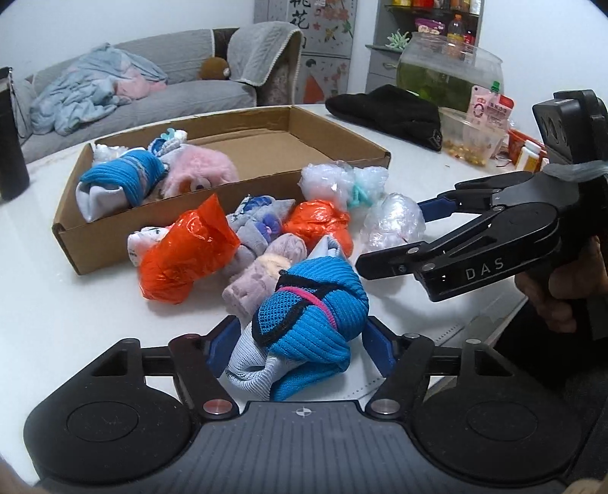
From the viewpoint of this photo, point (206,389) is 6.6 centimeters away.
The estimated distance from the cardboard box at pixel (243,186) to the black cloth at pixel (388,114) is 39.9 centimeters.
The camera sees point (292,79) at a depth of 116.3 centimeters.
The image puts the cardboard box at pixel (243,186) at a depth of 20.8 centimeters.
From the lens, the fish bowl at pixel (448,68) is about 46.8 centimeters away.
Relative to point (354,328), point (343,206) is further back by 8.6 centimeters.
